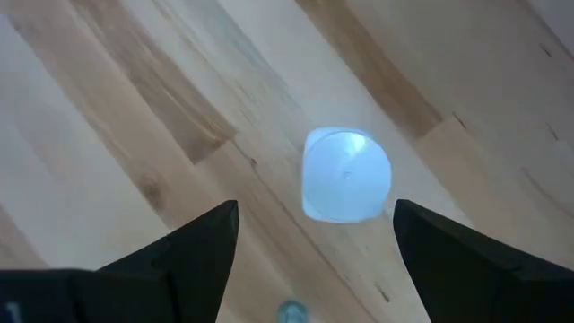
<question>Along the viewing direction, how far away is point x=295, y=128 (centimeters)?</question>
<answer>In camera coordinates, point x=295, y=128 has a depth of 21.1 centimeters.</answer>
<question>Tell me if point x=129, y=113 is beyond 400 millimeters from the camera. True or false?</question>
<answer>false</answer>
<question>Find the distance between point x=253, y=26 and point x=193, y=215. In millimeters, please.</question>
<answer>The straight-line distance between point x=253, y=26 and point x=193, y=215 is 146 millimeters.</answer>
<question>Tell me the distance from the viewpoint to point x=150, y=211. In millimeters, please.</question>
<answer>The distance between the lens and point x=150, y=211 is 212 millimeters.</answer>
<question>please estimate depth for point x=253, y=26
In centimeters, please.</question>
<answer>From the lens, point x=253, y=26 is about 21.3 centimeters away.</answer>
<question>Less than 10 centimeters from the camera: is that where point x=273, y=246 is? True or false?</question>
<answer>false</answer>
